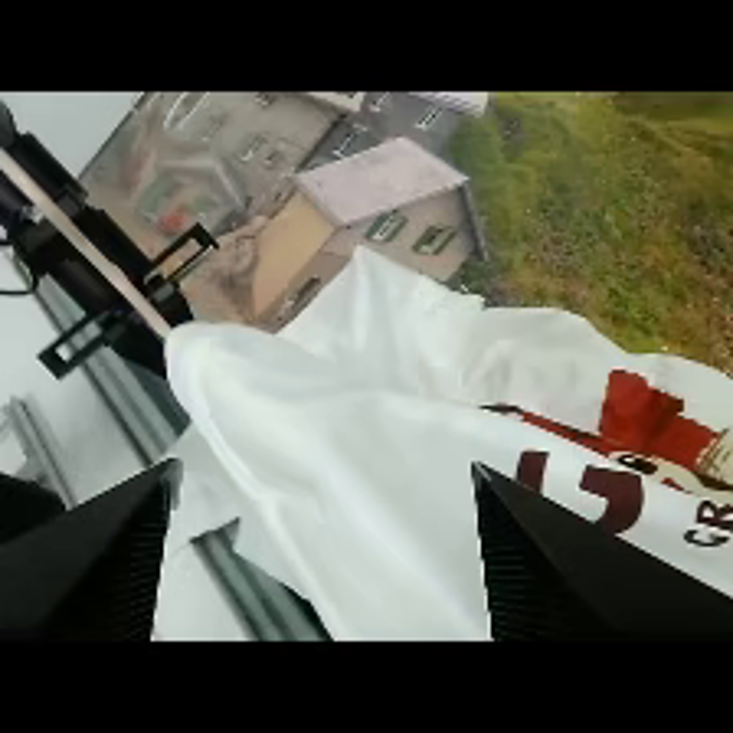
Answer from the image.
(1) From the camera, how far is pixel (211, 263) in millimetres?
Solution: Around 814 millimeters.
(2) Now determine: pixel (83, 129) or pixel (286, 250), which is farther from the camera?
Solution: pixel (83, 129)
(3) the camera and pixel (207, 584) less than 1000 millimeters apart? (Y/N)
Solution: Y
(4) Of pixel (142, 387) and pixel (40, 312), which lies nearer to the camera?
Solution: Pixel (142, 387) is the nearer one.
